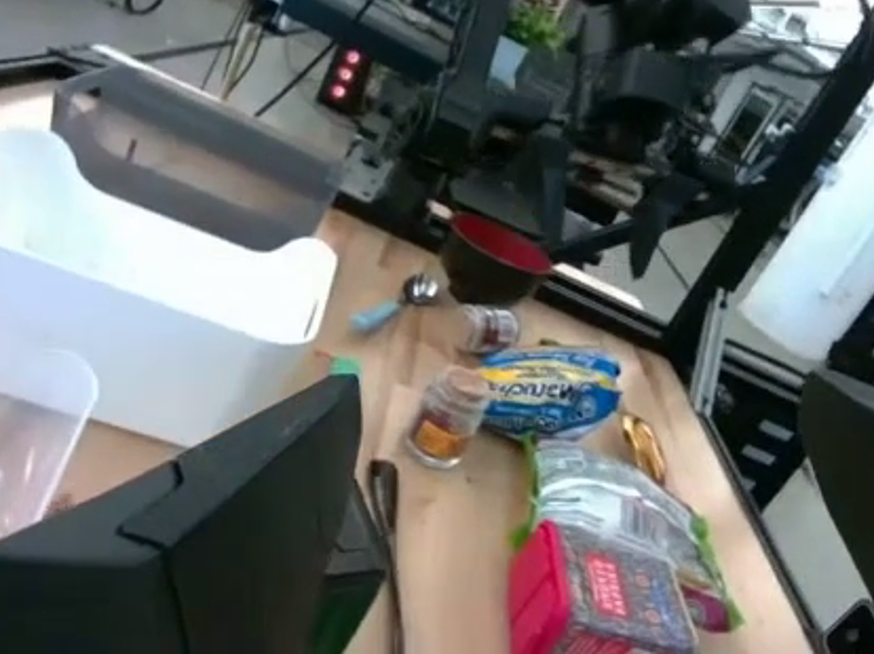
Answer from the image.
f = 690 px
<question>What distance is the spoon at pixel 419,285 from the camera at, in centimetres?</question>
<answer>It's roughly 63.5 centimetres from the lens.</answer>
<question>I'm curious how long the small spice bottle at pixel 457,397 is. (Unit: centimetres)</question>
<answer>6.6 centimetres or so.</answer>
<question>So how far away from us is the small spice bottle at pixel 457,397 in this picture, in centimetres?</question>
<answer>Looks like 42.3 centimetres.</answer>
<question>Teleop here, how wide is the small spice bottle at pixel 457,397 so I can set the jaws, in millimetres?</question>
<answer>39 millimetres, roughly.</answer>
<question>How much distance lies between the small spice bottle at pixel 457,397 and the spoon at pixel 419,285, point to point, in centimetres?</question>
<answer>I'd say 22.9 centimetres.</answer>
